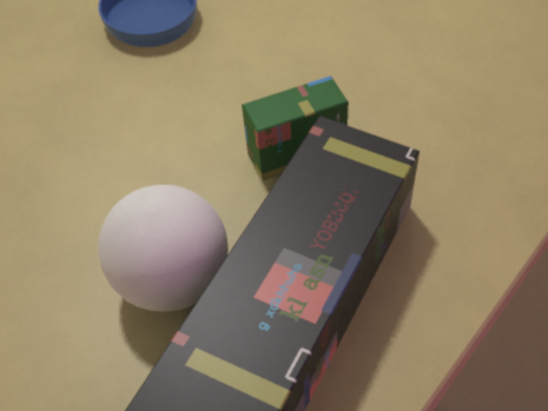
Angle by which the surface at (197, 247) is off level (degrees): 51°
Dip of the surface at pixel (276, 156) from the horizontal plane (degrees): 90°
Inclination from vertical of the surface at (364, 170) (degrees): 90°
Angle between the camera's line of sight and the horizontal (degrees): 53°
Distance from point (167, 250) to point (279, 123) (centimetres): 11.1 cm
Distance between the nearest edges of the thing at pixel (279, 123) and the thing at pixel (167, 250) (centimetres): 5.3 cm
